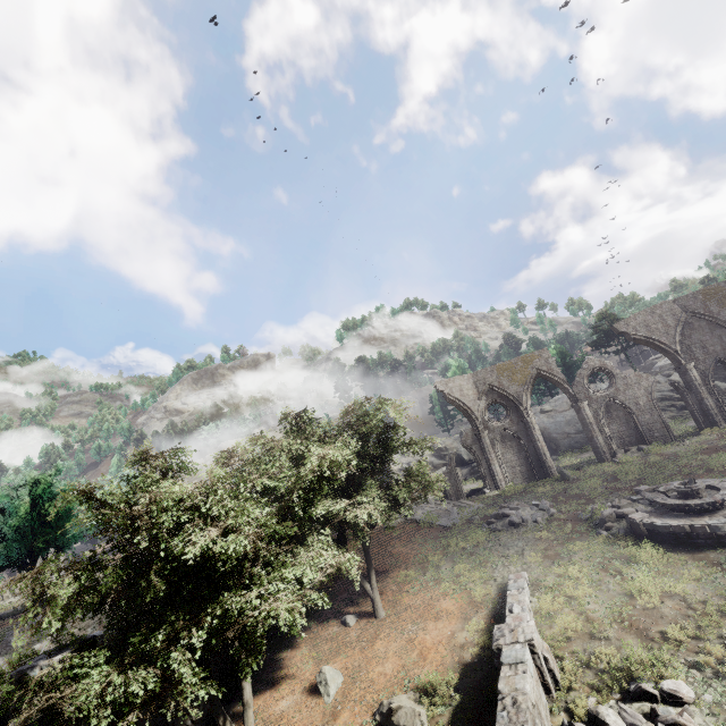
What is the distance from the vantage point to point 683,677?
9.70m

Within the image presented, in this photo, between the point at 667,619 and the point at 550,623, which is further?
the point at 550,623

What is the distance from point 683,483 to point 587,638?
9.66 m

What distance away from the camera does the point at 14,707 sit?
344 inches

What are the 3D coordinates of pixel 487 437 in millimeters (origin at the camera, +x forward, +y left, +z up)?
(30016, -10271, -6144)

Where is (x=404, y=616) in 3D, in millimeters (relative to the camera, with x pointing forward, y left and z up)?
(16141, -1841, -11273)

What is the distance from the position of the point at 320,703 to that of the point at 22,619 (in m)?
9.81

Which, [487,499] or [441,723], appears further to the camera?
[487,499]

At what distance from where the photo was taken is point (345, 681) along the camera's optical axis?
13367 millimetres

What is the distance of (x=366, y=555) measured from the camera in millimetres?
17203

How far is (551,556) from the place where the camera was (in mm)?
17188

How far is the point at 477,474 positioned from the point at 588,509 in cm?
2148

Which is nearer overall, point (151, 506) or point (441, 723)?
point (151, 506)

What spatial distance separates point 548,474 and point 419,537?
11860 mm

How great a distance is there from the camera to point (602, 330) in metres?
48.6

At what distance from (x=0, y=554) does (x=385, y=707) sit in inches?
1219

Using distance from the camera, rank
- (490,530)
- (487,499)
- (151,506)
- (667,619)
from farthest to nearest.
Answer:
(487,499) → (490,530) → (667,619) → (151,506)

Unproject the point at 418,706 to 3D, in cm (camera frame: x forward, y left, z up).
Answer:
(1133, -172, -1071)

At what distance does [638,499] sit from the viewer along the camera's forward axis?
62.4 ft

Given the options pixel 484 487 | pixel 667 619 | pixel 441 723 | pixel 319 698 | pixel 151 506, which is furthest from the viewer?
pixel 484 487

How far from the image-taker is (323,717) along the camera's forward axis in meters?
12.1

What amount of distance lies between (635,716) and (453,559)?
38.0 ft

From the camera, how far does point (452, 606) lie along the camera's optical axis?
52.0ft
